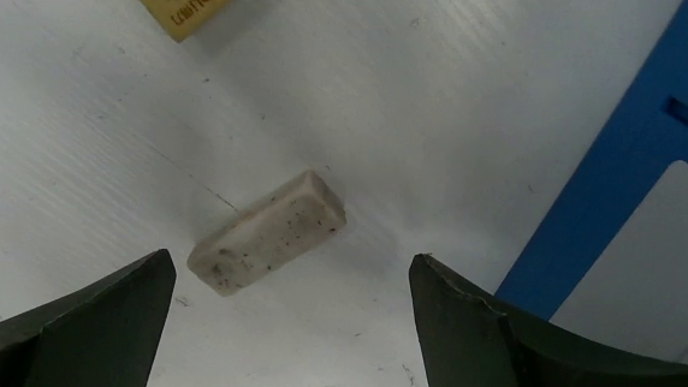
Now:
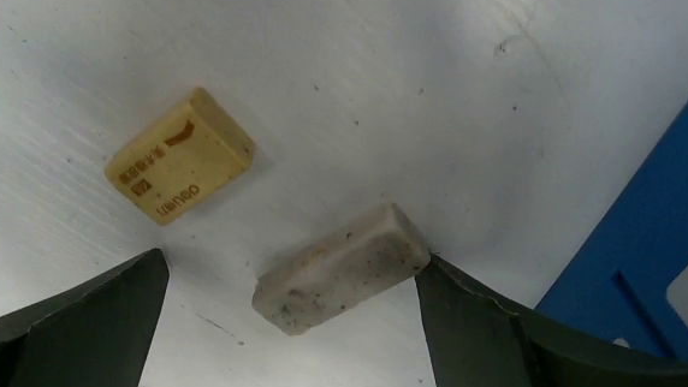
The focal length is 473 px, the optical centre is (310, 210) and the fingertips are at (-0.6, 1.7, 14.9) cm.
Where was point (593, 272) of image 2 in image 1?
[638, 112]
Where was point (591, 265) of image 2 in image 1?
[634, 107]
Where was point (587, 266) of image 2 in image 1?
[630, 110]
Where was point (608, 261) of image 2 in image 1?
[654, 94]
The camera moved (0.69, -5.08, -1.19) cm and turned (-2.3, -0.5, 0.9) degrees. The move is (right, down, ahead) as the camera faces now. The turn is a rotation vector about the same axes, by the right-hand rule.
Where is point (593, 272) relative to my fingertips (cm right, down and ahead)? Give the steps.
Same point in image 1: (638, 112)
Lens distortion: small
Without the rotation = (638, 112) rotated by (2.3, 0.5, -0.9) degrees = (646, 86)
Parallax in y = 86 − 272 = -186 px
Pixels from centre = 86 − 210 = -124 px
Depth = (focal length × move down − pixels from centre × move ahead) / parallax = (473 × (-5.08) − (-124) × (-1.19)) / (-186) = (-2402.84 − 147.56) / (-186) = -2550.4 / (-186) = 13.7 cm
Right of the camera = (x − centre x) × depth / focal length = (593 − 310) × 13.7 / 473 = 8.2 cm
Down from the camera = (y − centre y) × depth / focal length = (272 − 210) × 13.7 / 473 = 1.8 cm
From the fingertips = (right, down, depth) − fingertips = (8.2, 1.8, 13.7) − (-0.6, 1.7, 14.9) = (8.8, 0.1, -1.2) cm
If I closed now, would that point be between the fingertips? no
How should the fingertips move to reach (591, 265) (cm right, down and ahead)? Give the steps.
Same point in image 1: (634, 107)
Lens distortion: small
Without the rotation = (634, 107) rotated by (2.3, 0.5, -0.9) degrees = (642, 81)
Parallax in y = 81 − 265 = -184 px
Pixels from centre = 81 − 210 = -129 px
Depth = (focal length × move down − pixels from centre × move ahead) / parallax = (473 × (-5.08) − (-129) × (-1.19)) / (-184) = (-2402.84 − 153.51) / (-184) = -2556.35 / (-184) = 13.9 cm
Right of the camera = (x − centre x) × depth / focal length = (591 − 310) × 13.9 / 473 = 8.3 cm
Down from the camera = (y − centre y) × depth / focal length = (265 − 210) × 13.9 / 473 = 1.6 cm
From the fingertips = (right, down, depth) − fingertips = (8.3, 1.6, 13.9) − (-0.6, 1.7, 14.9) = (8.9, -0.1, -1.0) cm
If I closed now, would that point be between the fingertips? no
